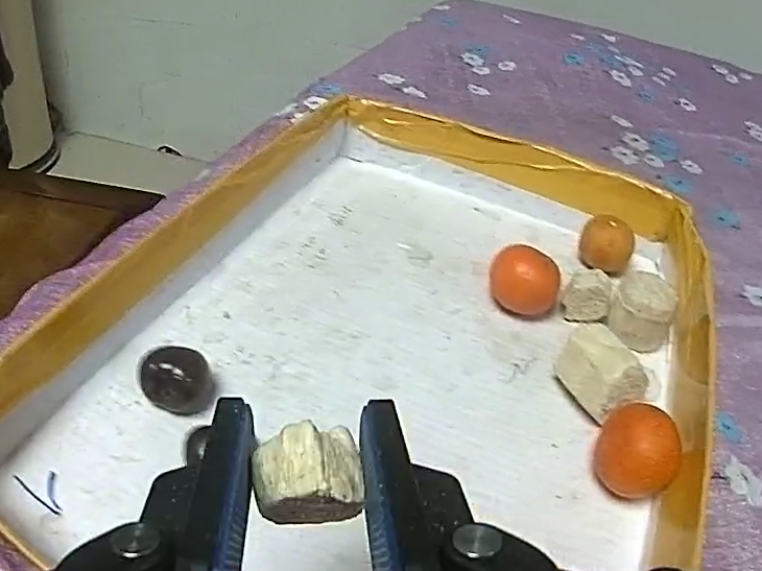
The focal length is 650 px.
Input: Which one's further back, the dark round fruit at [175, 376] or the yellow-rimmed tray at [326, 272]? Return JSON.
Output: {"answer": "yellow-rimmed tray"}
